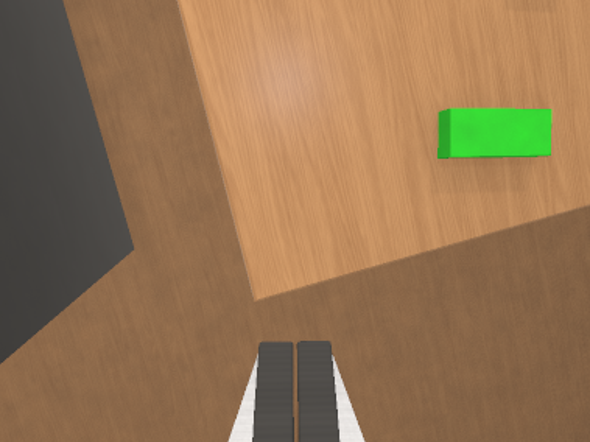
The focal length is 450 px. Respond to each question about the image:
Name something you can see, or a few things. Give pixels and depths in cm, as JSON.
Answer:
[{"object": "block", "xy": [494, 133], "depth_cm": 32.8}]

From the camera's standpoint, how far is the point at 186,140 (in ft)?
3.196

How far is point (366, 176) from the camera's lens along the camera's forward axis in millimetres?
334

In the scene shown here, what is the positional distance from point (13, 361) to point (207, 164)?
1.910ft

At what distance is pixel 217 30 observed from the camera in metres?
0.306

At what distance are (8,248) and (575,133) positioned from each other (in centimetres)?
51.2

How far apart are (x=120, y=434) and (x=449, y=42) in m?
1.036

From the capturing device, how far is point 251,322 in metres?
1.035

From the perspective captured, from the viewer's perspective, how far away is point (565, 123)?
36.0cm

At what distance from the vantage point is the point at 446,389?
114.0 cm

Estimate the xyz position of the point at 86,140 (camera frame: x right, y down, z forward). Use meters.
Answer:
(-0.374, -0.144, 0.808)

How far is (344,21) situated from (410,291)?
876 mm

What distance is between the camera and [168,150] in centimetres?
97.0

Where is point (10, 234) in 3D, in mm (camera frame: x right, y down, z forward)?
(-274, 13, 435)

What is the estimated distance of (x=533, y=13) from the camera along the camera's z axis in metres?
0.347
